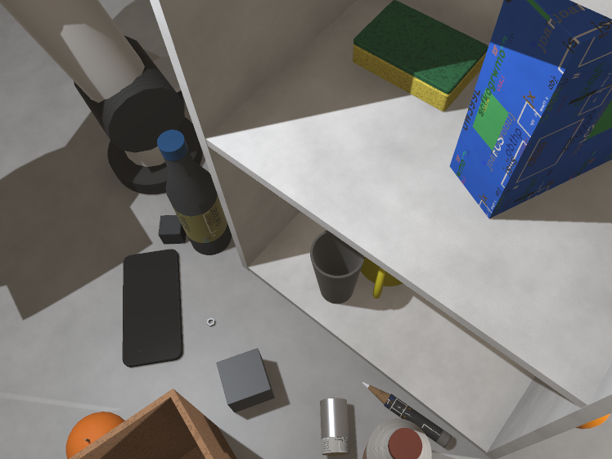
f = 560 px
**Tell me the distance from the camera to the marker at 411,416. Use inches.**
The depth is 26.4 inches.

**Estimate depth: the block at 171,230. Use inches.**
Estimated at 31.0 inches.

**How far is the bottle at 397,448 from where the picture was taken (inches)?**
I'd estimate 19.9 inches.

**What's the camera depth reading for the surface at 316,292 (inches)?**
Its depth is about 29.7 inches.

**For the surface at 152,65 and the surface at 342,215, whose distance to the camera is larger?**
Farther: the surface at 152,65

